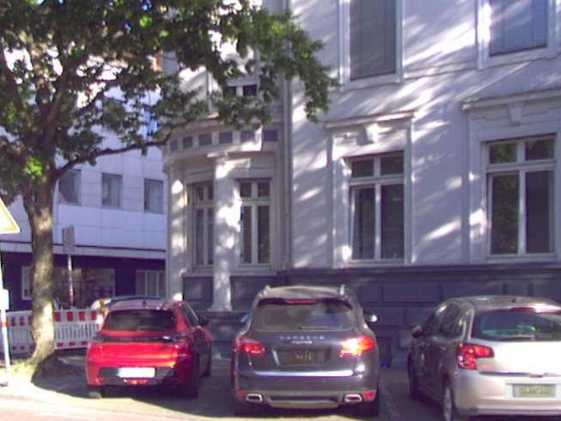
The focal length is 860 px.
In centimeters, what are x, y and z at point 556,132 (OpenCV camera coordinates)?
(478, -130, 1582)

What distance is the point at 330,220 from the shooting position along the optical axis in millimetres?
17950

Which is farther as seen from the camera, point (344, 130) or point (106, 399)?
point (344, 130)

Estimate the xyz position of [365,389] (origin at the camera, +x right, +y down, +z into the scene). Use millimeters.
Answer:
(1017, 2113, 10448)

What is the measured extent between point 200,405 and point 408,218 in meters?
6.09

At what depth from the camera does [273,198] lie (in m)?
19.7

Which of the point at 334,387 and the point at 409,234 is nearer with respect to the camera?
the point at 334,387

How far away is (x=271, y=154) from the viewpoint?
63.8 feet

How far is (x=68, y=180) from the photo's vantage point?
52.5 feet

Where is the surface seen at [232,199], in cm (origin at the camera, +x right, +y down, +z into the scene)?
(-113, -23, 1968)

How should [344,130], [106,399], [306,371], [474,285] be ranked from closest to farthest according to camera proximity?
[306,371] < [106,399] < [474,285] < [344,130]

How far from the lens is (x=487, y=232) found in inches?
647

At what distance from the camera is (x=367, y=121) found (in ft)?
58.2

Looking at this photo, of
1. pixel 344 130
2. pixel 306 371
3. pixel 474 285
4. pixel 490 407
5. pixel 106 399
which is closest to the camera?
pixel 490 407

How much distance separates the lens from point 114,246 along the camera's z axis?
36583 millimetres

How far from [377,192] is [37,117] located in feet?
22.5

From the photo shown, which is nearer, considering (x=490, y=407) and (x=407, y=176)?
(x=490, y=407)

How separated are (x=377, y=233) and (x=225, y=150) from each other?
4164 mm

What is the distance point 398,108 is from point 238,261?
503 cm

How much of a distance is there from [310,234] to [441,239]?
2823 mm

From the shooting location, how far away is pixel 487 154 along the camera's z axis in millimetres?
16588

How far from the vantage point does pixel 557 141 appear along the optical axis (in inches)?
623

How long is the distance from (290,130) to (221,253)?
3096 mm
